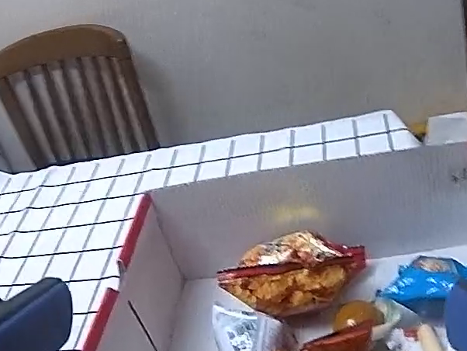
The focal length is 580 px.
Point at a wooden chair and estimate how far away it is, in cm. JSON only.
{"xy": [76, 95], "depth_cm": 141.7}
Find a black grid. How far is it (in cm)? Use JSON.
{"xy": [25, 211], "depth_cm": 70.8}
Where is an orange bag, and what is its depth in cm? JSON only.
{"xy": [293, 269], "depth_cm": 41.8}
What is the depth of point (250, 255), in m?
0.43
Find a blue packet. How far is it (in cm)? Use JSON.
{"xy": [425, 281], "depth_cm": 39.4}
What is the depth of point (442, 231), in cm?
47.0
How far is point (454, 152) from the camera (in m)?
0.43
